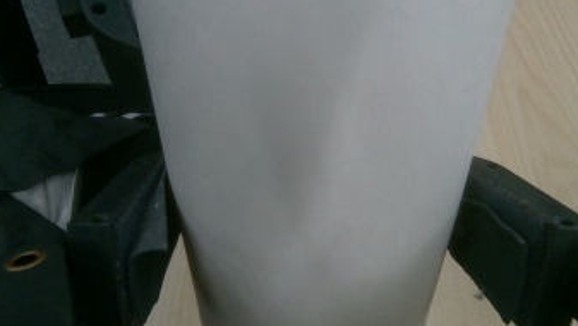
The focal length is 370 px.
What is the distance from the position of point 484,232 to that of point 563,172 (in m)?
0.21

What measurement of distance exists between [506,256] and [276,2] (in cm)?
6.6

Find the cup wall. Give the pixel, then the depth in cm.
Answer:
(314, 114), 5.5 cm

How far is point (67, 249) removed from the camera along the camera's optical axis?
0.06 m

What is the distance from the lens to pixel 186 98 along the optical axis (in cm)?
6.0

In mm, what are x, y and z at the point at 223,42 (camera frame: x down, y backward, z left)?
(-17, -52, 9)

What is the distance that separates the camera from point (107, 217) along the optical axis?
0.215ft

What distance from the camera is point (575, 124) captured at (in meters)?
0.26

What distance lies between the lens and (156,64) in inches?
2.43

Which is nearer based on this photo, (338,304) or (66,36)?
(338,304)

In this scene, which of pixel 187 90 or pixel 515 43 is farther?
pixel 515 43

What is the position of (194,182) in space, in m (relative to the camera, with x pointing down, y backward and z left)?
(0.004, -0.069, 0.018)

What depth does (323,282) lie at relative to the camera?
0.232 feet

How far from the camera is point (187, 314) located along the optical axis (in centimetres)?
18.2

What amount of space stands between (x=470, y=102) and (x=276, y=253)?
4.2 centimetres

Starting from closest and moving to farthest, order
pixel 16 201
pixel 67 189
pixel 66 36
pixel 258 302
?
pixel 258 302, pixel 16 201, pixel 67 189, pixel 66 36

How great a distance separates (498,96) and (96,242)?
0.28 meters

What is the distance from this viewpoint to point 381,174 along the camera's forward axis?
0.200ft
